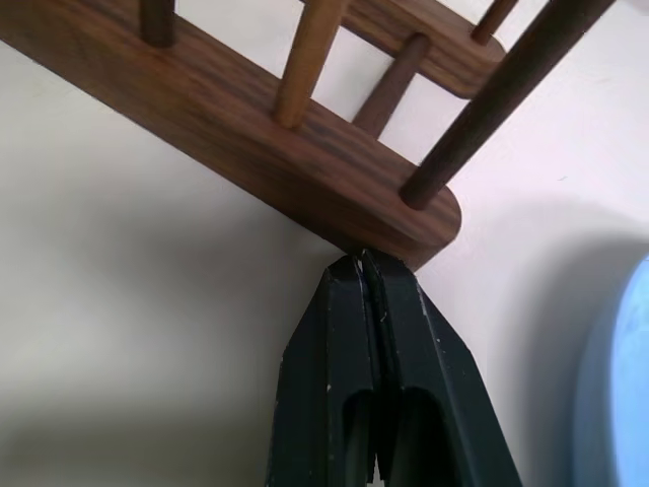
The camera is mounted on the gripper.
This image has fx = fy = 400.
Prompt: Distance of the point at (107, 94) from camera < 7 cm? Answer yes or no.
Response: No.

Prompt: Along the viewing direction, how far away is the rack located at (254, 141)? Give it in cm.
Response: 9.3 cm.

Prompt: Let me know the depth of the point at (82, 84). Give it in cm.
Response: 10.5 cm.

Prompt: Can you tell how far the point at (70, 178) is from the camera? Give it in cm.
Response: 9.4 cm.

Prompt: Are the camera and the point at (205, 86) separated by more than 7 cm? Answer yes or no.
Response: Yes.

Prompt: Under 5 cm from the camera, the point at (258, 293)? Answer yes or no.
Response: No.

